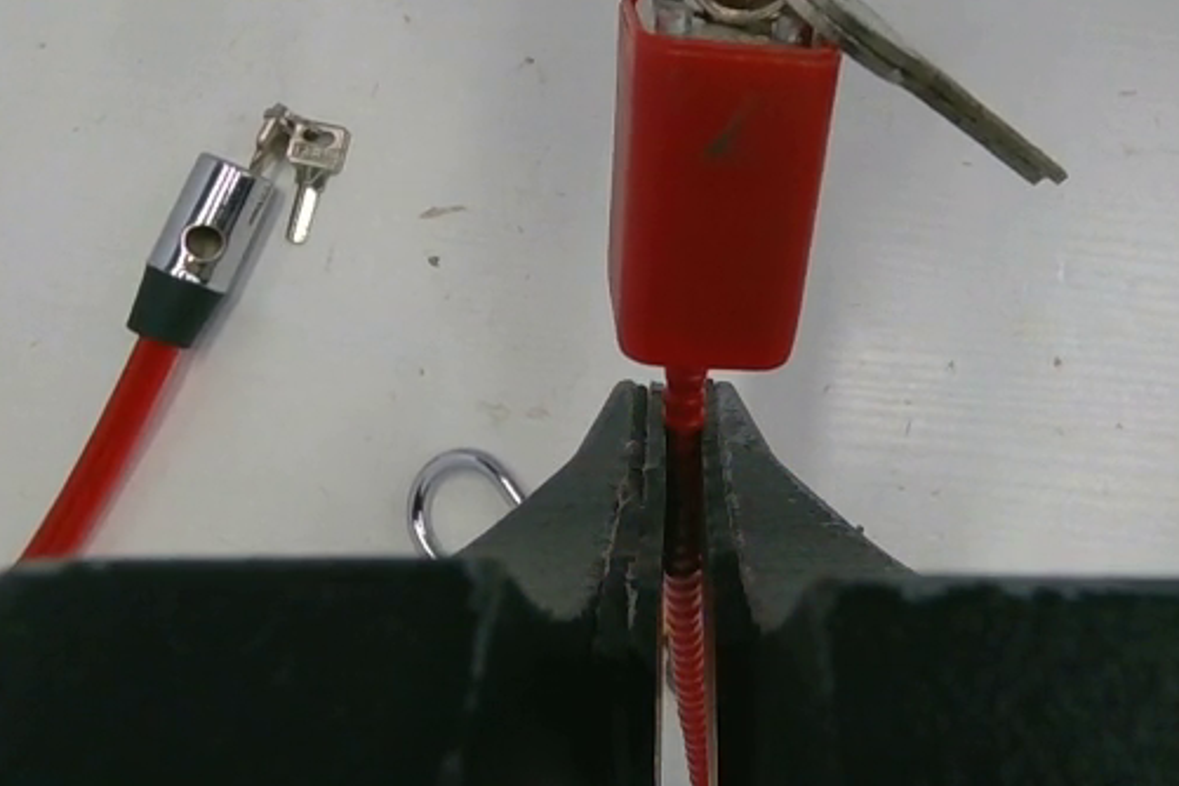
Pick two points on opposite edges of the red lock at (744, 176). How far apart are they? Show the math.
Physical size ≈ 1.8 cm
Opposite edges: (614, 167), (821, 182)
Size in pixels = √((821 - 614)² + (182 - 167)²) = 208 px
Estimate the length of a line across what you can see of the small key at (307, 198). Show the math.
Physical size ≈ 4.1 cm
Opposite edges: (299, 244), (321, 123)
Size in pixels = √((321 - 299)² + (244 - 123)²) = 123 px
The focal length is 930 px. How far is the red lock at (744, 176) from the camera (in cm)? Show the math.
Depth = focal length × physical size / size in pixels = 930 × 1.8 / 208 = 8.0 cm
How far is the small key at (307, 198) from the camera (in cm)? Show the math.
Depth = focal length × physical size / size in pixels = 930 × 4.1 / 123 = 31.0 cm
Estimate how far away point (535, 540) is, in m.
0.084
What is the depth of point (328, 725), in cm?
3.1
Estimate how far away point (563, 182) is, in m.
0.294
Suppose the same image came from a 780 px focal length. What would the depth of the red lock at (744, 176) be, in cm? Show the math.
Depth = focal length × physical size / size in pixels = 780 × 1.8 / 208 = 6.8 cm
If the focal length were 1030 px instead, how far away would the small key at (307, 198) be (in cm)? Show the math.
Depth = focal length × physical size / size in pixels = 1030 × 4.1 / 123 = 34.3 cm
